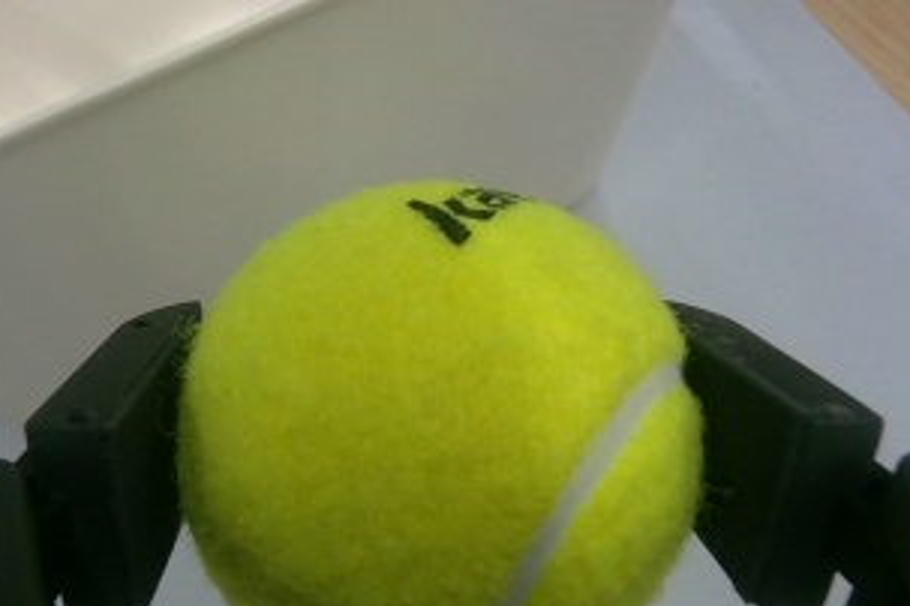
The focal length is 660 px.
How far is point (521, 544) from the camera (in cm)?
6.6
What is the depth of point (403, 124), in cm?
15.1
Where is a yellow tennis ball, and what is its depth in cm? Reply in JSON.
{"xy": [442, 427], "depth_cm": 6.8}
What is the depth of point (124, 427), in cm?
7.3
